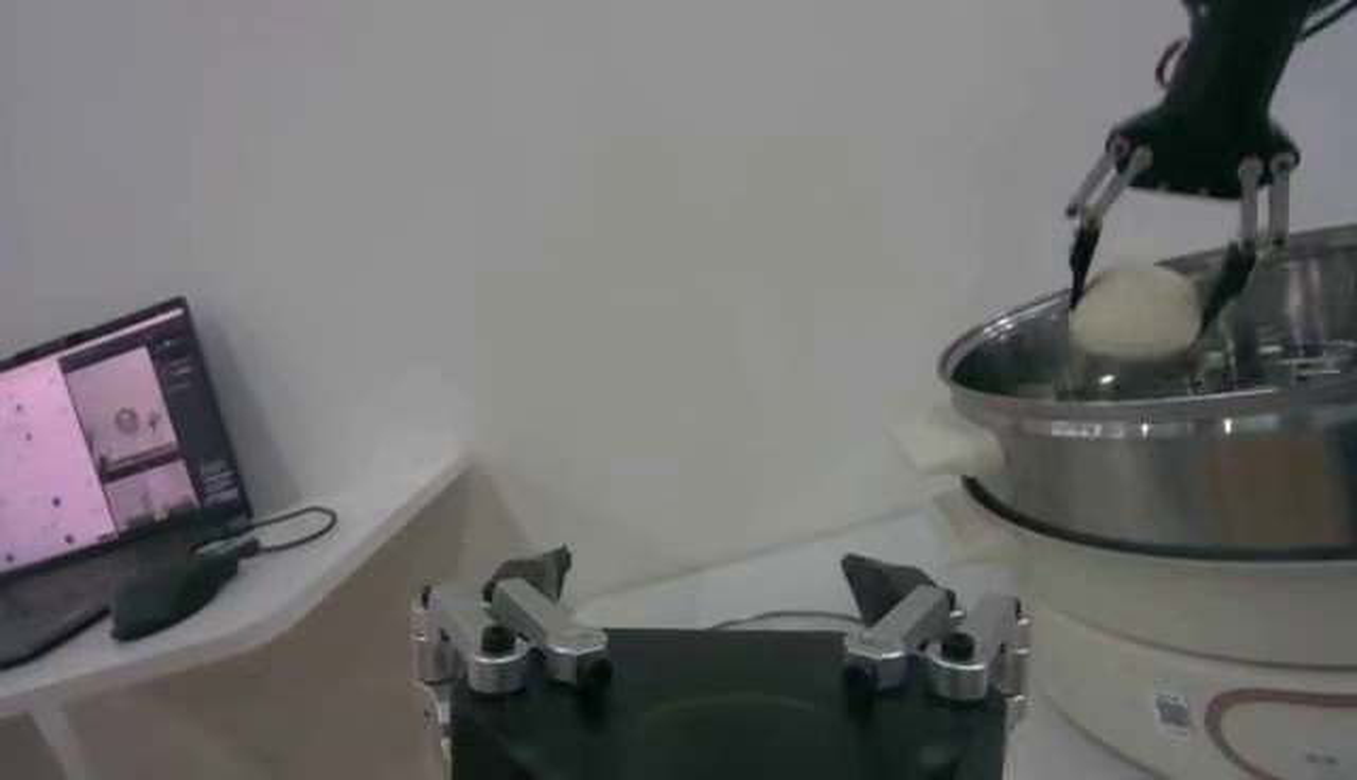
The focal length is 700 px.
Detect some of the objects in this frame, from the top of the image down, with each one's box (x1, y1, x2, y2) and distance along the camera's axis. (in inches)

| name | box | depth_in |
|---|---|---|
| white electric cooker | [897, 225, 1357, 780] | 11.5 |
| metal steamer pot | [939, 227, 1357, 562] | 10.5 |
| laptop | [0, 299, 250, 668] | 30.4 |
| black computer mouse | [110, 555, 240, 640] | 19.5 |

